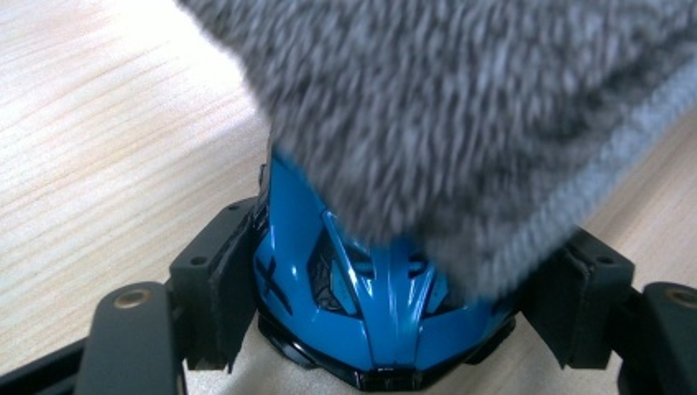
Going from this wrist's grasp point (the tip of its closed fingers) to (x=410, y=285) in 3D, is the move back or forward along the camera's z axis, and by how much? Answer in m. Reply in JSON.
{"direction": "back", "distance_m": 0.040}

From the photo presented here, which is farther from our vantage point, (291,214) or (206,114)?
(206,114)

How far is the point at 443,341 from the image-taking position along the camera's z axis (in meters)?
0.07

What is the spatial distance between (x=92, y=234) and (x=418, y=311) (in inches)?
4.06

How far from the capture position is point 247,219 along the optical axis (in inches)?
3.23

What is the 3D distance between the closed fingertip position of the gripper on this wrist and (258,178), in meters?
0.04

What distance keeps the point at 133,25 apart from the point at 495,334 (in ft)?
0.63

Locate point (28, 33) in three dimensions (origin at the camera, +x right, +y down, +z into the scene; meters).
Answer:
(-0.145, -0.074, 0.161)

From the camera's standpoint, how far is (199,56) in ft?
0.50

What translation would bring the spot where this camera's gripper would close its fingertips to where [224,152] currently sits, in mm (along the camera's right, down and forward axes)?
(-54, -24, 14)

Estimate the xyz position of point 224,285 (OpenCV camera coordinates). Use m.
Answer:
(-0.023, 0.016, 0.066)

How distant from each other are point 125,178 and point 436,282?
0.358ft

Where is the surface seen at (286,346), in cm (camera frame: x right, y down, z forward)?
(-1.4, 3.3, 7.9)

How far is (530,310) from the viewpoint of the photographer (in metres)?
0.08

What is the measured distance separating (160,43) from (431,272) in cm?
15.6

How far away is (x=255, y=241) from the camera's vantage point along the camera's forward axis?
0.08 meters

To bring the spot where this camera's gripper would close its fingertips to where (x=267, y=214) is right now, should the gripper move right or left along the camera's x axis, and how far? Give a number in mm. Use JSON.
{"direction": "left", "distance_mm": 28}

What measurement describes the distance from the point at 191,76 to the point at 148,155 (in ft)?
0.14

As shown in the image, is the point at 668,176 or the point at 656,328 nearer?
the point at 656,328

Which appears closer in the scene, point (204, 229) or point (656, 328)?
point (656, 328)

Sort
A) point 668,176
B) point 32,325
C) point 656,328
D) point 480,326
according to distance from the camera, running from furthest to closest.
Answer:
point 668,176
point 32,325
point 480,326
point 656,328

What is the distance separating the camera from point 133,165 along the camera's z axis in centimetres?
12.5

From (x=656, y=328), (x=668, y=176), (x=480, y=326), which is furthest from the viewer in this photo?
(x=668, y=176)

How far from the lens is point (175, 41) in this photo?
15.9 cm

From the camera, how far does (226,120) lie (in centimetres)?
13.5

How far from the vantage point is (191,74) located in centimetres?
14.8

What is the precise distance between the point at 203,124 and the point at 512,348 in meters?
0.13
